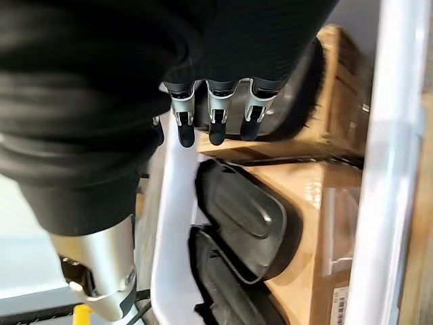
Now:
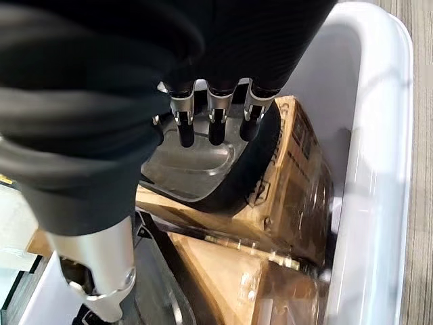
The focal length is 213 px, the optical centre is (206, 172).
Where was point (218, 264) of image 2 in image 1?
[289, 176]
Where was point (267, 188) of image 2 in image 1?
[320, 110]
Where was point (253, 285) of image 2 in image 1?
[318, 182]
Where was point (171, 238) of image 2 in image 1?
[246, 170]
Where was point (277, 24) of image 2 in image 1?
on the gripper
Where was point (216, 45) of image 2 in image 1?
on the gripper
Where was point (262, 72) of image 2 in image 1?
on the gripper
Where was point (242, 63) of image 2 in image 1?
on the gripper
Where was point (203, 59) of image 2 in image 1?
on the gripper
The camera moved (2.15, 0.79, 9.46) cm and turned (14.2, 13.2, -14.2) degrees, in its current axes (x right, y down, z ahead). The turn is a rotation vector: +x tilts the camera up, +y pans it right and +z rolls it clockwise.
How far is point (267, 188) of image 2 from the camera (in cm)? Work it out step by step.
In image 1: (320, 110)
Lens distortion: small
Without the rotation = (320, 110) rotated by (-14.2, -13.2, 14.2) degrees = (265, 188)
Parallax in x = 265 - 267 = -2 px, too small to triangulate
Depth ≈ 19.6 cm
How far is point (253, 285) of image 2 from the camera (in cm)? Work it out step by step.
In image 1: (318, 182)
Lens distortion: small
Without the rotation = (318, 182) rotated by (-14.2, -13.2, 14.2) degrees = (254, 254)
Parallax in y = 254 - 285 = -31 px
Pixels from centre = 254 - 172 = 82 px
Depth = (focal length * move down - pixels from centre * move ahead) / parallax = (213 * 0.79 - 82 * 9.46) / (-31) = (168.27 - 775.72) / (-31) = -607.45 / (-31) = 19.6 cm
